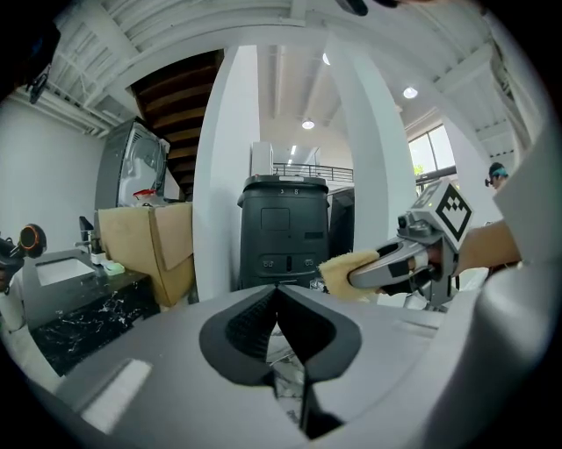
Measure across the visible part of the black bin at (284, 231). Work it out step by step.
Real size: about 52.6 cm
Edge pixels: (241, 231), (329, 230)
Size in the image = sqrt((329 - 241)^2 + (231 - 230)^2) = 88 px
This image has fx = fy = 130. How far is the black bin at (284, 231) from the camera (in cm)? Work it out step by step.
Depth = focal length * real size / size in the image = 130 * 52.6 / 88 = 77.7 cm
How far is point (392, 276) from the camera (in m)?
0.12
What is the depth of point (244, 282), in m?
0.75
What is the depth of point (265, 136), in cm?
473.9
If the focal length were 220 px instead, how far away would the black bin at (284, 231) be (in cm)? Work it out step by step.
Depth = focal length * real size / size in the image = 220 * 52.6 / 88 = 131.5 cm
